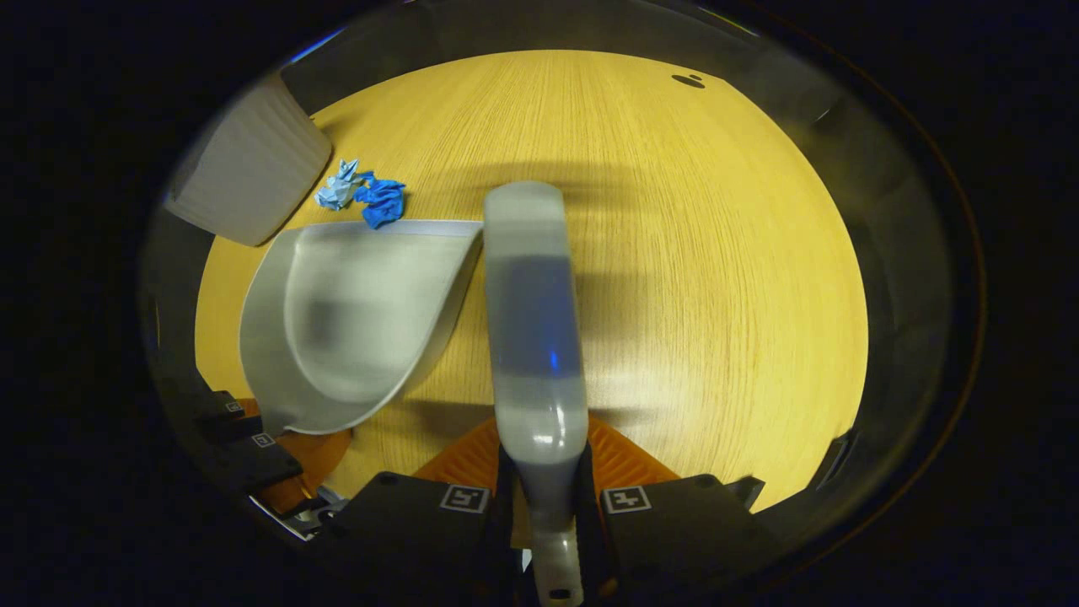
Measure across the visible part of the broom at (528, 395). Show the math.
Actual span ~ 3.4 cm
Opposite edges: (495, 399), (585, 390)
Apparent span = sqrt((585 - 495)**2 + (399 - 390)**2) = 90 px
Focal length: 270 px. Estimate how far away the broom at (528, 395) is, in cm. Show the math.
Depth = focal length * actual span / apparent span = 270 * 3.4 / 90 = 10.2 cm
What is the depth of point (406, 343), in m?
0.152
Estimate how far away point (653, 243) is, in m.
0.153
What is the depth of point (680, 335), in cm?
14.1
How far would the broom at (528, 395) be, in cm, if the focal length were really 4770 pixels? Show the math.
Depth = focal length * actual span / apparent span = 4770 * 3.4 / 90 = 180.2 cm
